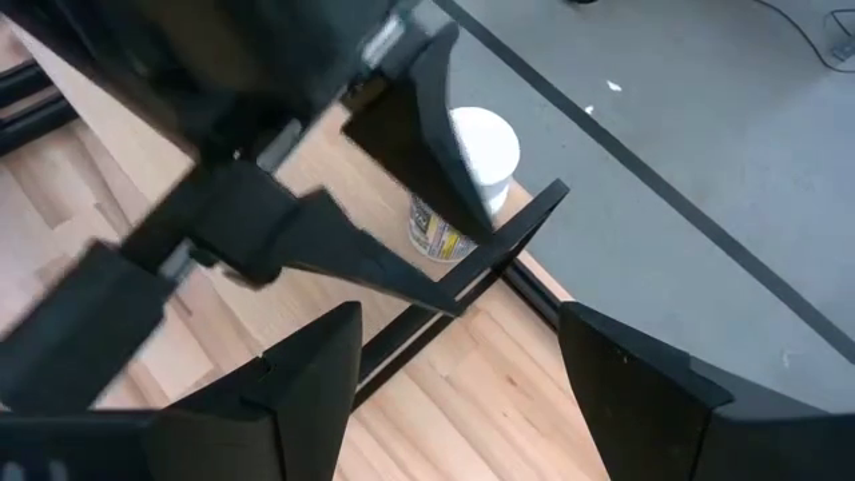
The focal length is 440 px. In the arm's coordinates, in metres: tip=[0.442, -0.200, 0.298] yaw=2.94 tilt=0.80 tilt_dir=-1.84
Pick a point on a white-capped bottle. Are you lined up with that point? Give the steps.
White-capped bottle: pixel (488, 146)
Spot straight below the gripper: (413, 408)
Gap right in the image ≈ 0.023 m
Gap up in the image ≈ 0.099 m
Image right, in the arm's axes = (cos(yaw), sin(yaw)) = (cos(2.94), sin(2.94)) = (-0.980, 0.200)
Image up, in the arm's axes = (-sin(yaw), cos(yaw)) = (-0.200, -0.980)
Move = gap right · image right + gap up · image up = 0.023 · (-0.980, 0.200) + 0.099 · (-0.200, -0.980) = (-0.042, -0.092) m
Target = tip + move = (0.442, -0.200) + (-0.042, -0.092) = (0.400, -0.292) m
Distance to move = √((-0.042)² + (-0.092)²) = 0.101 m
Lined up (within 0.02 m)? 0.101 ≥ 0.02, so no
